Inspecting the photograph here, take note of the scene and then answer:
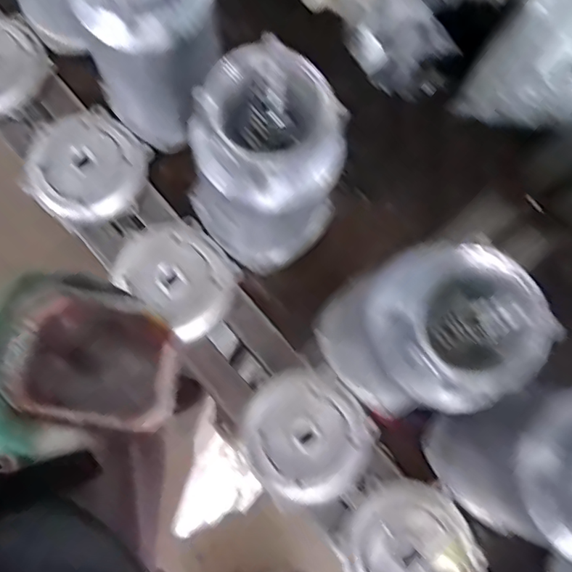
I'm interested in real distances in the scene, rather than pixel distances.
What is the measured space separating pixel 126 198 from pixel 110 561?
36.2 centimetres

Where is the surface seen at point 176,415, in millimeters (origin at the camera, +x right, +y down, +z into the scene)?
(-274, 324, 1291)

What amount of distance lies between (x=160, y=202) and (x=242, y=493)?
0.770m

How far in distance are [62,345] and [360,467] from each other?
316mm

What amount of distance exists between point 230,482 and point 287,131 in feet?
2.885

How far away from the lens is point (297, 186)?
1.351ft

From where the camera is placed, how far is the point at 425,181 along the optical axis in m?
0.613

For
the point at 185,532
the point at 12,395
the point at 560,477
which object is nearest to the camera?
the point at 12,395

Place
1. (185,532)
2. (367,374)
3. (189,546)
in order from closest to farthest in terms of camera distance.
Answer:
(367,374), (185,532), (189,546)

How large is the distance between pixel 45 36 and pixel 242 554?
1.151 m

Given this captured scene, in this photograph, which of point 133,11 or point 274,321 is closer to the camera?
point 133,11

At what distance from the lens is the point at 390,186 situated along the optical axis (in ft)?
1.990

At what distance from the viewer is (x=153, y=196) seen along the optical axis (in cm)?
57.9

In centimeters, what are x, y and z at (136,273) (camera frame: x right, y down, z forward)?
(-15.4, -1.3, 53.1)

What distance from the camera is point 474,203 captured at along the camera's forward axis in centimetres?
61.2

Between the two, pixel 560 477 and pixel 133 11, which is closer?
pixel 560 477

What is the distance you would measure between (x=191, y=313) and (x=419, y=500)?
290 millimetres

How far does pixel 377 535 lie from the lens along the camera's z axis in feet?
1.664

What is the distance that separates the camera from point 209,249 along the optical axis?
1.852 feet

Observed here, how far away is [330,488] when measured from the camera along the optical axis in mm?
518

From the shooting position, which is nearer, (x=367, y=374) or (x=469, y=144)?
(x=367, y=374)

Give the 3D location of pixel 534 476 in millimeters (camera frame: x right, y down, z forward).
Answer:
(176, 135, 374)

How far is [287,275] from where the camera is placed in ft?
1.837
